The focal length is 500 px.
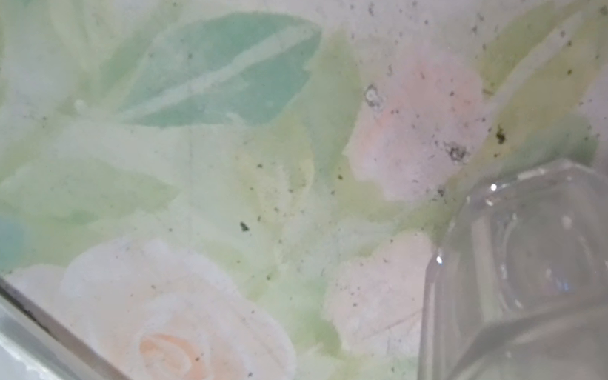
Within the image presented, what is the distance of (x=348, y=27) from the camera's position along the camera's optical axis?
0.121 m

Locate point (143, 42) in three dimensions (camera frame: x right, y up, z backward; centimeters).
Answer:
(-3.6, 3.3, -13.2)

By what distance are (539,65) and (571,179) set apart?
3.1cm

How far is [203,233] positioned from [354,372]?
0.062 meters

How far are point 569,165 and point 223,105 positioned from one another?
0.302 ft

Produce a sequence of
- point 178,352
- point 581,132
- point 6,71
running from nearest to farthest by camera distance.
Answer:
point 581,132 → point 6,71 → point 178,352

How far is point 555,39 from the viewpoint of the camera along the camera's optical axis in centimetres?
11.2

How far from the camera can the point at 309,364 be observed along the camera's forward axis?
0.532 ft

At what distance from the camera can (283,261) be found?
14.9 cm

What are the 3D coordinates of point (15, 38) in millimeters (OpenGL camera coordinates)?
(-65, 34, -138)

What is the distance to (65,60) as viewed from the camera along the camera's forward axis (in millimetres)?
138

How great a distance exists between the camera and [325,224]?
14.2cm

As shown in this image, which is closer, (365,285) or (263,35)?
(263,35)

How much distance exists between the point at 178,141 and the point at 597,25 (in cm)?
10.9

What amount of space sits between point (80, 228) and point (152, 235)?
1.9cm

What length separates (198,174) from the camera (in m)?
0.143

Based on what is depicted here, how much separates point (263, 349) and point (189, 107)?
7.3 cm

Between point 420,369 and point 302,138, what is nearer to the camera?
point 302,138

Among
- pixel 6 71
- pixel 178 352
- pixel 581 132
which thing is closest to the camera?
pixel 581 132

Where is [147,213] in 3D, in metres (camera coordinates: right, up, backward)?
(-0.040, -0.006, -0.150)

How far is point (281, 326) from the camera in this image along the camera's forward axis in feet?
0.519

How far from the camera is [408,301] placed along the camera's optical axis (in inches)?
5.79

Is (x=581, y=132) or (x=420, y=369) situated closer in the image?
(x=581, y=132)
